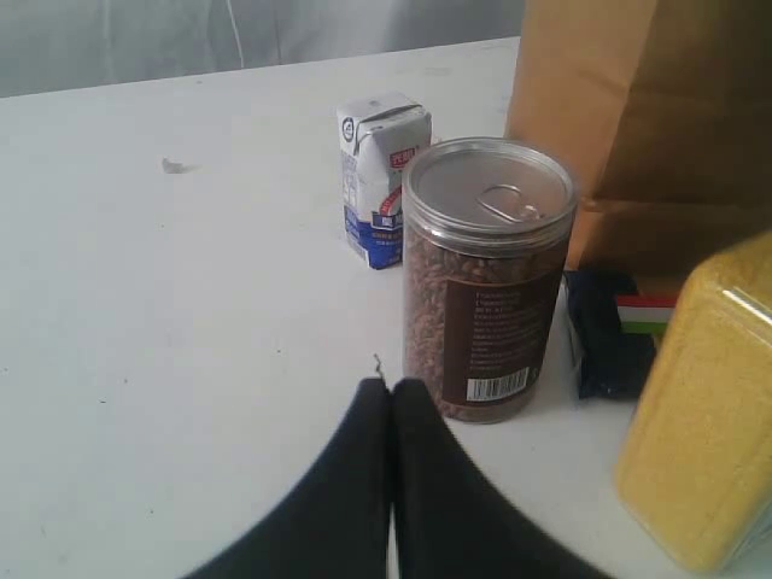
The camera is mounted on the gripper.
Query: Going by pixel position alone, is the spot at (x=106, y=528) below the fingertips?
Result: yes
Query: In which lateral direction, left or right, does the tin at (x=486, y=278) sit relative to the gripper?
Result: right
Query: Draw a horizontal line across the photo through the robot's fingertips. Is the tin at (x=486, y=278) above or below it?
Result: above
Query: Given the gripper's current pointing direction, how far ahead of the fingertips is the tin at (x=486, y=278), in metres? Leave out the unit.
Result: 0.121
